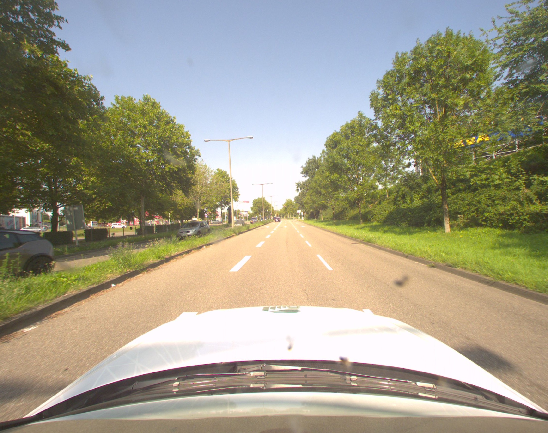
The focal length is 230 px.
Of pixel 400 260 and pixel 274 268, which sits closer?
pixel 274 268

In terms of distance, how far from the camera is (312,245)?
13182mm

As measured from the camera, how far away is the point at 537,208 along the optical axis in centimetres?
960

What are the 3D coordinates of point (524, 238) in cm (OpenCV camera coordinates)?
(958, 84, 870)

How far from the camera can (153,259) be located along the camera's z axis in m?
8.32

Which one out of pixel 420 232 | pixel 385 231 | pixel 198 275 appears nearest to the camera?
pixel 198 275

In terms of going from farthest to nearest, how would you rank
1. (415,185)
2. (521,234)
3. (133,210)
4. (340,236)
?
(133,210)
(415,185)
(340,236)
(521,234)

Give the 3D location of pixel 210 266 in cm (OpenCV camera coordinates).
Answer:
(-211, 165, 780)

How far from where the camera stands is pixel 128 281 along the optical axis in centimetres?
612

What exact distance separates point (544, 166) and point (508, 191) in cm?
204

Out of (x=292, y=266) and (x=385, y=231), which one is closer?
(x=292, y=266)

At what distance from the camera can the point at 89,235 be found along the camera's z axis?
86.9ft

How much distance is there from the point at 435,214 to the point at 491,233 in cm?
589

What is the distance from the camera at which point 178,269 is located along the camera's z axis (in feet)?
24.9

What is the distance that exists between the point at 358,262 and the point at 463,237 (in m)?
6.75

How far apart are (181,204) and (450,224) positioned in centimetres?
4634

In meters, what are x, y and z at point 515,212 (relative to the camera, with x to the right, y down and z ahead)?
(11.47, -0.19, 10.82)

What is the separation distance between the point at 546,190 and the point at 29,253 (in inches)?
833

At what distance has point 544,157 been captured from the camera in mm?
14112

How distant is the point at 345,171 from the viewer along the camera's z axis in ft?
90.2

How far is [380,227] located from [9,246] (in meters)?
19.9

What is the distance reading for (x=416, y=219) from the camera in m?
17.6

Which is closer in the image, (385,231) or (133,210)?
(385,231)
